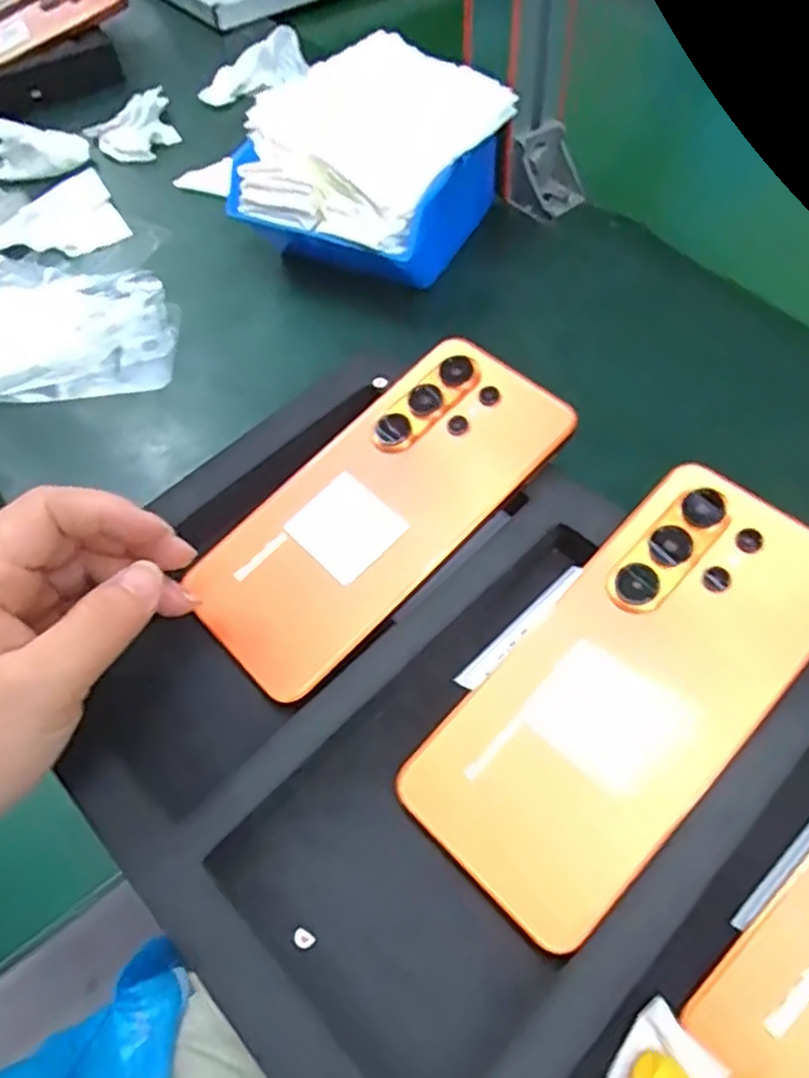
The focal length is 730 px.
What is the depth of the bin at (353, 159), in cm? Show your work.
Edges: (247, 113), (494, 188)
Actual span parallel to the image plane ≈ 15.4 cm
Span in the image = √((494 − 247)² + (188 − 113)²) = 258 px
Distance from the camera = focal length × actual span / span in the image = 730 × 15.4 / 258 = 43.6 cm
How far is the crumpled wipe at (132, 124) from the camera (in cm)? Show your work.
Edges: (86, 138), (162, 87)
Actual span parallel to the image plane ≈ 6.8 cm
Span in the image = √((162 − 86)² + (138 − 87)²) = 92 px
Distance from the camera = focal length × actual span / span in the image = 730 × 6.8 / 92 = 54.0 cm
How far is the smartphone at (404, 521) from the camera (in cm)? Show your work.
Edges: (231, 657), (525, 376)
Actual span parallel to the image plane ≈ 16.9 cm
Span in the image = √((525 − 231)² + (657 − 376)²) = 407 px
Distance from the camera = focal length × actual span / span in the image = 730 × 16.9 / 407 = 30.3 cm
